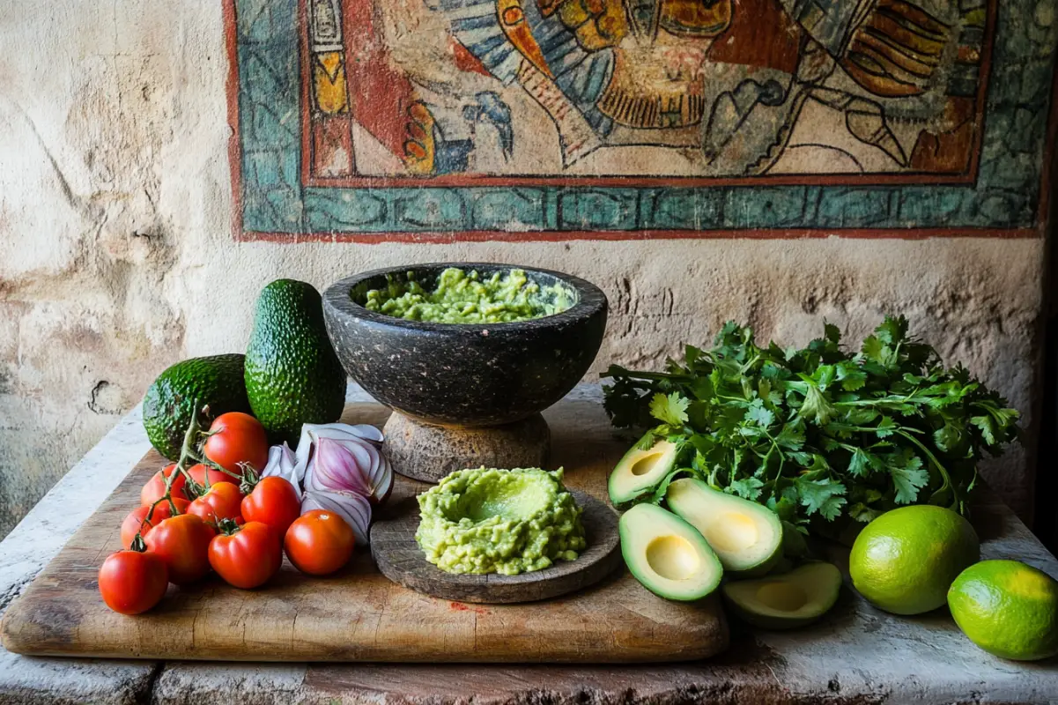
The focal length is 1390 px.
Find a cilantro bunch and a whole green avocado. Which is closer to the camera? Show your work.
Cilantro bunch: pixel (820, 421), depth ≈ 85.5 cm
Whole green avocado: pixel (292, 362), depth ≈ 94.8 cm
Compare the depths: 85.5 < 94.8
Closer: cilantro bunch
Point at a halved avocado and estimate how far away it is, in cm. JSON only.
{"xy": [785, 596], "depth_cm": 80.1}
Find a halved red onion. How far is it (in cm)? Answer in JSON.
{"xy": [356, 450], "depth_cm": 87.3}
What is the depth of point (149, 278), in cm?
116.4
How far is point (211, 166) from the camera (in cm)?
112.4
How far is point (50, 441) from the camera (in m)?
1.214
